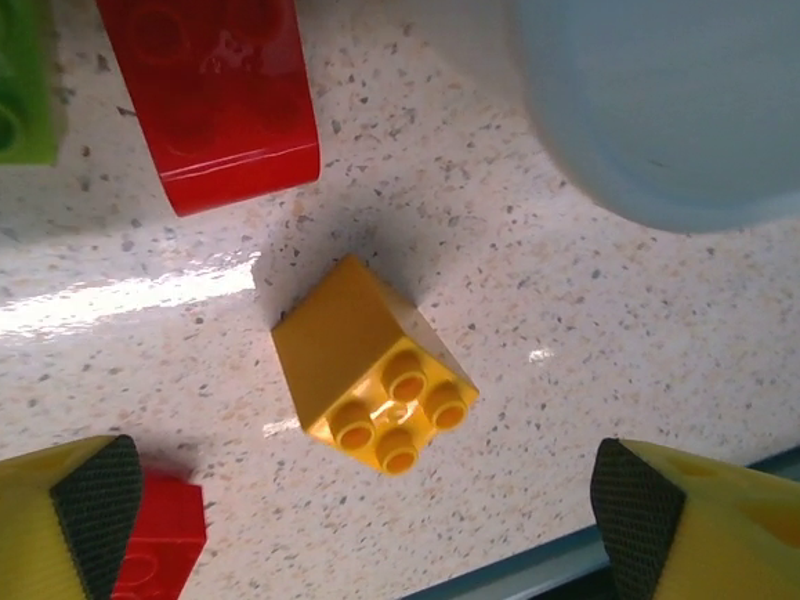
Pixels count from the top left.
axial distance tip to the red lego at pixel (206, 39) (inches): 1.2
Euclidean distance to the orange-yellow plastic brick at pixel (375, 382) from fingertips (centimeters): 2.5
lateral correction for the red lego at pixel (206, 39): left
